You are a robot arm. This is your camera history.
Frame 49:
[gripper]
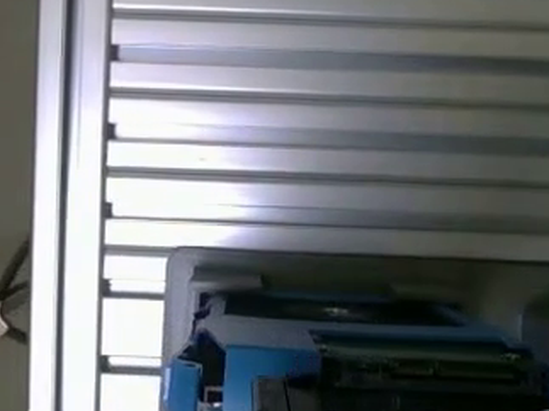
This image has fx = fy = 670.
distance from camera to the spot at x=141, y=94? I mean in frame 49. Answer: about 33.5 centimetres
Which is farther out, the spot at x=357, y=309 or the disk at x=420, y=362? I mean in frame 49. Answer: the spot at x=357, y=309
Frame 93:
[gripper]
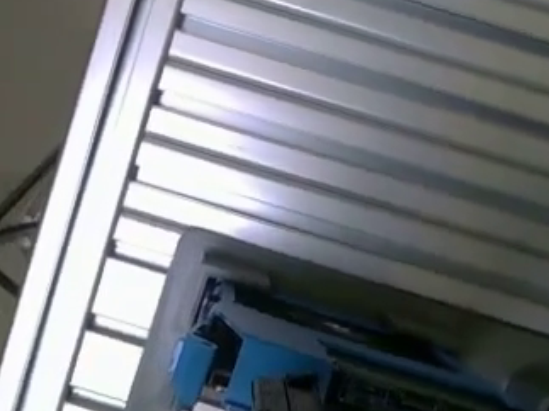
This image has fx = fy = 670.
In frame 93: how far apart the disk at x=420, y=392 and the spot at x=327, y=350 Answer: about 3.0 centimetres
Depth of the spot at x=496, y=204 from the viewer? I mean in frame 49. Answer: about 34.4 centimetres
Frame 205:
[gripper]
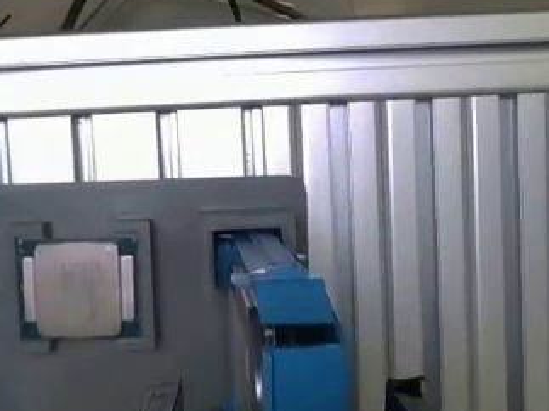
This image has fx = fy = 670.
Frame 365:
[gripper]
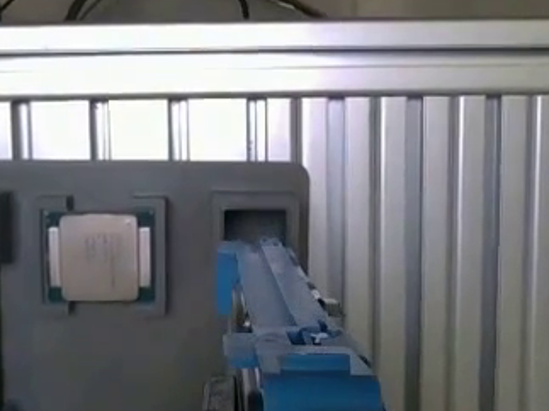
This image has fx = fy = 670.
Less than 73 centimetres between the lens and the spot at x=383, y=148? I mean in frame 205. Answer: yes
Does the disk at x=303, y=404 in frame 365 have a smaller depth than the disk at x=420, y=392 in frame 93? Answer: yes
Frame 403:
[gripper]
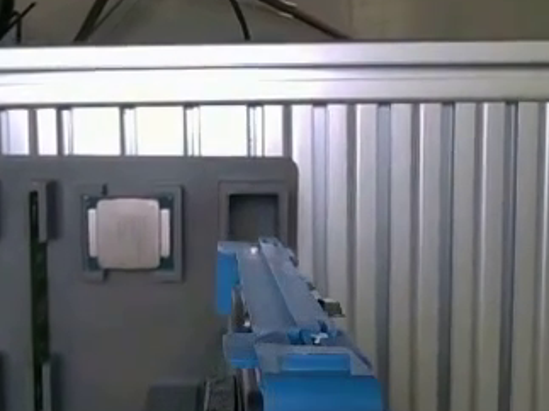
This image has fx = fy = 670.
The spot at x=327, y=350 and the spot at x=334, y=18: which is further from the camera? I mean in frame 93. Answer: the spot at x=334, y=18
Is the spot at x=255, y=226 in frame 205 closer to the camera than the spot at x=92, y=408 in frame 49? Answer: yes
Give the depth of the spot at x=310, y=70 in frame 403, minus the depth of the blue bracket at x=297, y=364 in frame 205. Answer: 25.9 centimetres
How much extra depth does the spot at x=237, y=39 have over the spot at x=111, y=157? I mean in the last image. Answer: about 79.3 centimetres
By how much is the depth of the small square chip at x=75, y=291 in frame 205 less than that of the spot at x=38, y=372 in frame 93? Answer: 5.0 centimetres
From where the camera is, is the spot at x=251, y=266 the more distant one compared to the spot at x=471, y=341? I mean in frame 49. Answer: yes
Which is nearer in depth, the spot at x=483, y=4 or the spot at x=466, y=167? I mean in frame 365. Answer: the spot at x=466, y=167
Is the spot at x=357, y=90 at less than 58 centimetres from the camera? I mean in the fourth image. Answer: yes
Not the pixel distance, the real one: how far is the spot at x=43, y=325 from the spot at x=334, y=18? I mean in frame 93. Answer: about 21.7 centimetres
